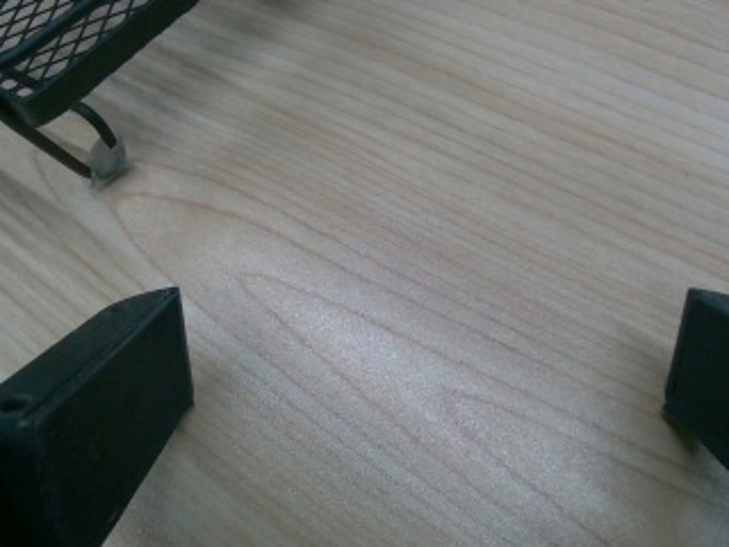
Operator: What's the as-the-crow-flies distance from the surface at (477, 477) to the basket at (103, 160)? Reply in plain English.
Robot: About 106 millimetres apart.
Operator: Which is the far one, the surface at (276, 33) or the basket at (103, 160)? Reply in plain English.
Robot: The surface at (276, 33) is more distant.
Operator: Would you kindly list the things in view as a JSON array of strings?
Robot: ["dark gripper finger on the left", "dark gripper finger on the right", "part of a black wire mesh object", "light wood-grain surface"]
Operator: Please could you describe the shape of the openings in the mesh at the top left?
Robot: The openings in the mesh are diamond-shaped.
Operator: What's the front-to-back distance from the surface at (377, 479) to the surface at (53, 133), relative to the camera? Reply in plain English.
Robot: By about 40 millimetres.
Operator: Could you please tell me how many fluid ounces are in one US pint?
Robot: There are 16 US fluid ounces in one US pint.
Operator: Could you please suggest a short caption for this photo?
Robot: Gripper above a wood-grain surface
Operator: I want to know how far the surface at (470, 365) is from the surface at (664, 479). Reply in plain English.
Robot: roughly 39 millimetres
